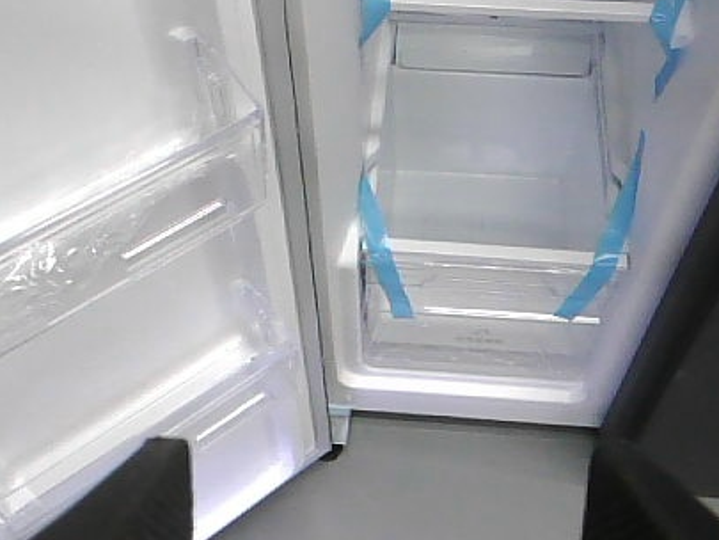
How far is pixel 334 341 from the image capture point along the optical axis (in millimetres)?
1002

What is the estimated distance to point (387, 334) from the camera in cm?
107.5

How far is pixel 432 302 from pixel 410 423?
0.894ft

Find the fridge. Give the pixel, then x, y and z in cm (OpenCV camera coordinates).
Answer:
(494, 153), at (19.5, -16.9, 126.7)

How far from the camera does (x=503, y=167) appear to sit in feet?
4.203

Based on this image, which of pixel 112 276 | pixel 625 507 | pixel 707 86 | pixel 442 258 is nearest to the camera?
pixel 625 507

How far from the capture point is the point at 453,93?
119.0cm

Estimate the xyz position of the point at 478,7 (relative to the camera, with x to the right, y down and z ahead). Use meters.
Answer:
(0.104, -0.230, 0.774)

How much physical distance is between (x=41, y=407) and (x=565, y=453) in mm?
736

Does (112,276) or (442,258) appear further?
(442,258)

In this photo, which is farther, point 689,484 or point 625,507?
point 689,484

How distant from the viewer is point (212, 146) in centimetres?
54.5

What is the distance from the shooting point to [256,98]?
54.2 centimetres

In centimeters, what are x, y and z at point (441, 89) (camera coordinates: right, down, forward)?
(11.0, -24.4, 118.6)

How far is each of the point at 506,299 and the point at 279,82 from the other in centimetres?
46.1

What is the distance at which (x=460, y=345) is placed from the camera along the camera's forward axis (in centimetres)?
108.0

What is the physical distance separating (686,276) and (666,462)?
339mm

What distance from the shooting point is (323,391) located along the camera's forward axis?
100.3 centimetres
